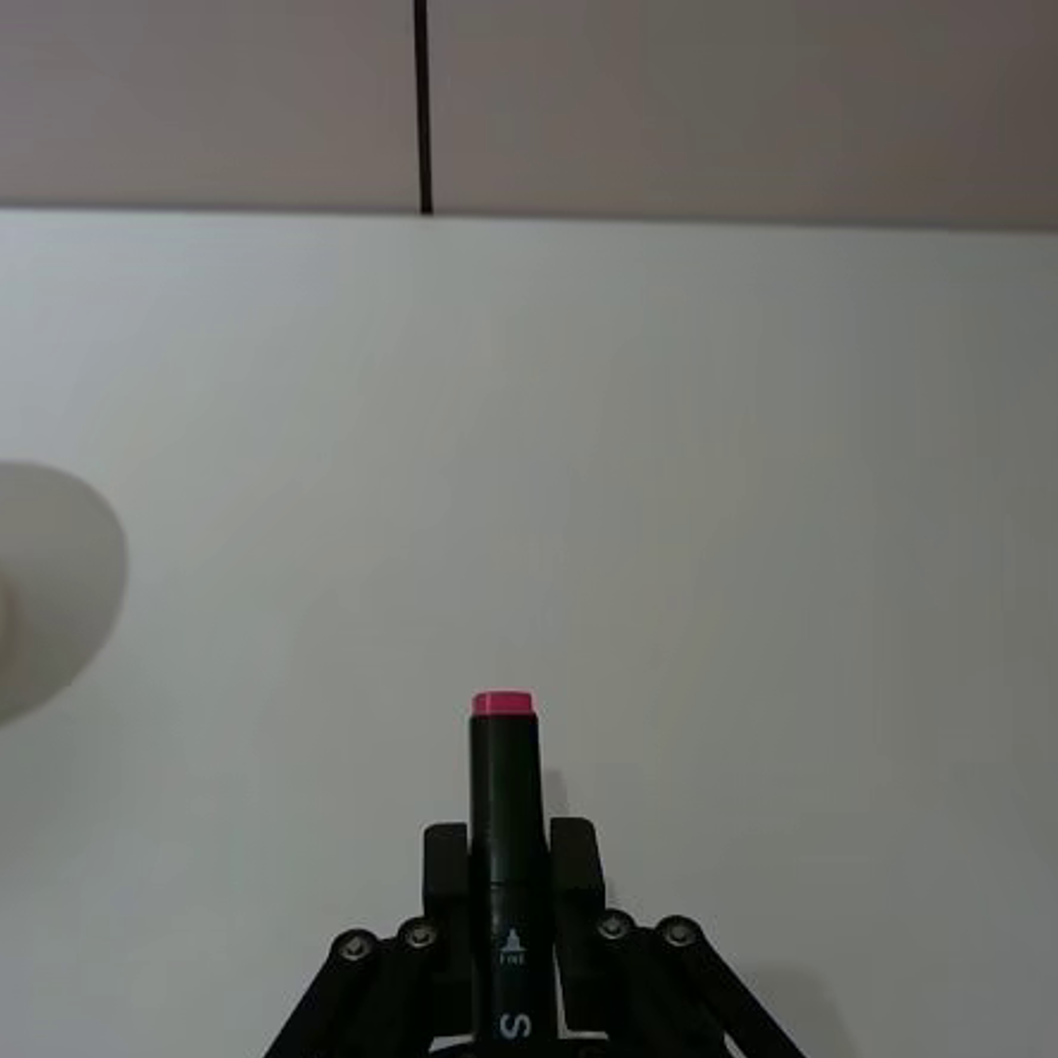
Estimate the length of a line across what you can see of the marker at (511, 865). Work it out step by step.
Real size ≈ 1.3 cm
Edges: (470, 867), (546, 864)
Apparent size = √((546 − 470)² + (867 − 864)²) = 76 px
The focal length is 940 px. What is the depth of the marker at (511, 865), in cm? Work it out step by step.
Distance = focal length × real size ÷ apparent size = 940 × 1.3 ÷ 76 = 16.1 cm
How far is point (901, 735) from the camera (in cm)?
28.2
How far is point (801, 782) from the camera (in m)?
0.273
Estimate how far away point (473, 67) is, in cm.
31.6
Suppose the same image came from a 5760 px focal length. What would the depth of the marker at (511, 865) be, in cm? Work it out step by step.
Distance = focal length × real size ÷ apparent size = 5760 × 1.3 ÷ 76 = 98.5 cm
